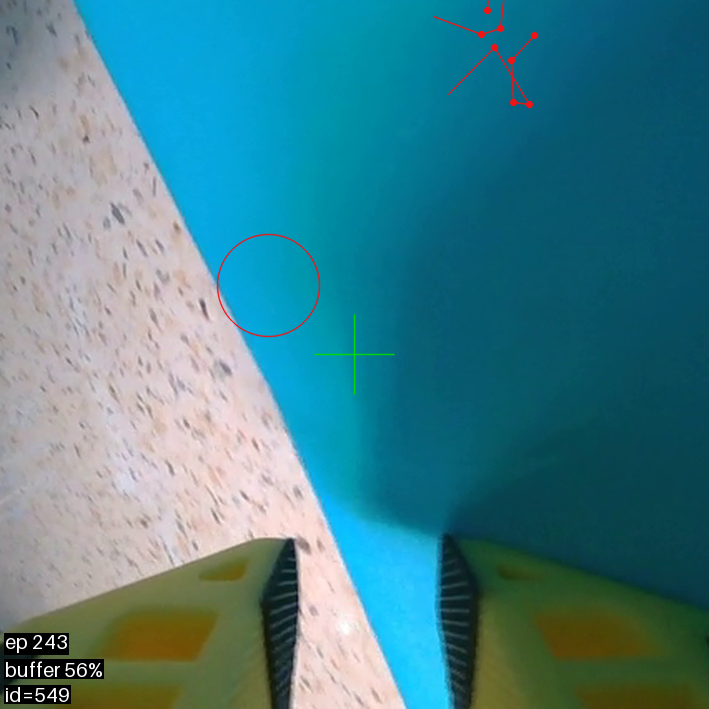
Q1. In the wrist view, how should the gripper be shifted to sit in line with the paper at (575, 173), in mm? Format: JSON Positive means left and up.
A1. {"left_mm": -20, "up_mm": 58}

